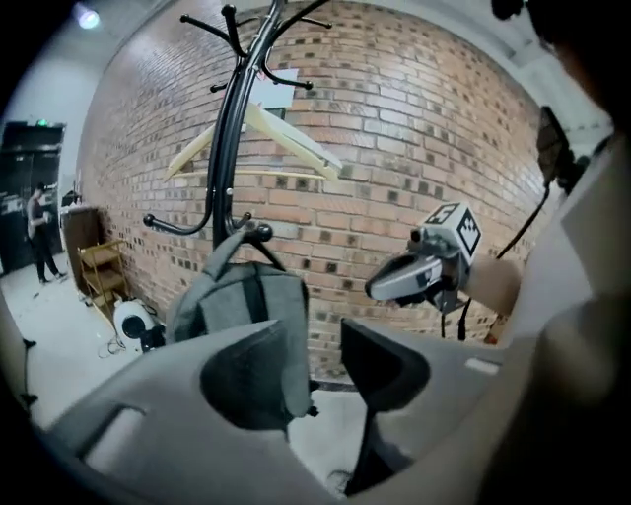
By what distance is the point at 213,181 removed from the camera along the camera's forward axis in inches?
8.18

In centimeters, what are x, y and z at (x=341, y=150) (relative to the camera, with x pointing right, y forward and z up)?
(9.0, 46.2, 35.6)

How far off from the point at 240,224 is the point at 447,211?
0.404 m

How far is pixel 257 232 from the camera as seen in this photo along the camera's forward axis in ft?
0.537

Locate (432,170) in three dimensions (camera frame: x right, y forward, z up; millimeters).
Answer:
(447, 444, 312)

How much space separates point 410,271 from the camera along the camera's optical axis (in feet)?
0.432

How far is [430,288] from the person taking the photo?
0.566ft

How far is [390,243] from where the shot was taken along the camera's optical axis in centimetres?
53.3

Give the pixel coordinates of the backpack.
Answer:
(241,316)

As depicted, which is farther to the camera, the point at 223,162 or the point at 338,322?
the point at 338,322

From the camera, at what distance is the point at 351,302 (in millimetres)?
611

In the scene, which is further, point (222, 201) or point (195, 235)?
point (195, 235)

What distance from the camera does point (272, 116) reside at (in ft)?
0.789

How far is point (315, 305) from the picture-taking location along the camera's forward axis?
2.062 ft

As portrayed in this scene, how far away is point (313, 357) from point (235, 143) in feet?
3.077

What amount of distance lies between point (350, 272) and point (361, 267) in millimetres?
47

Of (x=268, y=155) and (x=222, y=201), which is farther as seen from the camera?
(x=268, y=155)

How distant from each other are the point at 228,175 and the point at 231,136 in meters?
0.067
